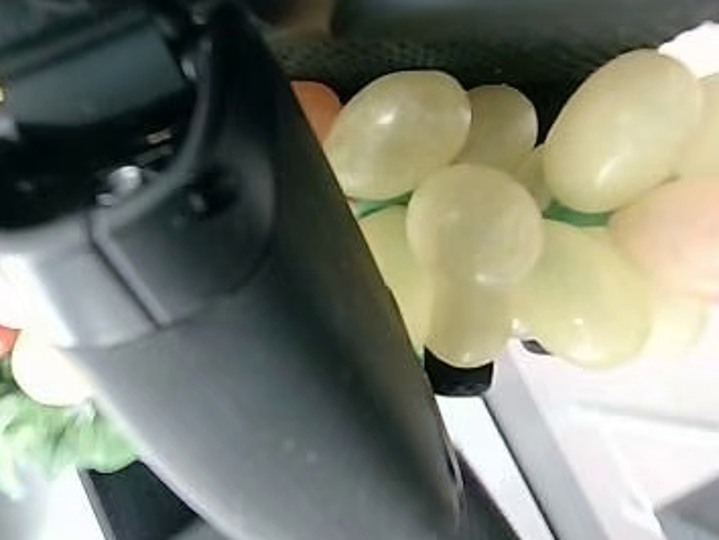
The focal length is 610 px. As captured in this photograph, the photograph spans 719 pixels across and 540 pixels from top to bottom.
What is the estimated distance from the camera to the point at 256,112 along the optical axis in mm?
60

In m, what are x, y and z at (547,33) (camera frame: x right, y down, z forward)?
(0.024, -0.031, 0.079)

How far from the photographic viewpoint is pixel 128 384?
63mm

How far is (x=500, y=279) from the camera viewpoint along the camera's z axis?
0.104m

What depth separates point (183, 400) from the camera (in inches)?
2.52

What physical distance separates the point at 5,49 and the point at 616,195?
0.087m

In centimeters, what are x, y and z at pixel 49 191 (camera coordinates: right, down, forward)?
(-2.8, -0.7, 5.7)

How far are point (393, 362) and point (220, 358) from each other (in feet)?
0.079

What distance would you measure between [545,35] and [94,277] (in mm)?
65

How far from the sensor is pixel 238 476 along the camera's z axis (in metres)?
0.071

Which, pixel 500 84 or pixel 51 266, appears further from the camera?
pixel 500 84

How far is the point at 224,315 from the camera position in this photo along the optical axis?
6.1 cm

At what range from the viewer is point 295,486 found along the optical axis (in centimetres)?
7.4

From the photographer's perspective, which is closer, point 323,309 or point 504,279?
point 323,309

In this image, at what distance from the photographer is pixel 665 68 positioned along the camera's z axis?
0.094m

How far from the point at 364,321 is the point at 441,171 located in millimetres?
40

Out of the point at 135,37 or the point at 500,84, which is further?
the point at 500,84

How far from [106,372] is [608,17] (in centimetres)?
6.4

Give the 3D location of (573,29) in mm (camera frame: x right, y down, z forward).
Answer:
(25, -28, 72)

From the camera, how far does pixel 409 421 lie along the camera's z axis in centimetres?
8.2
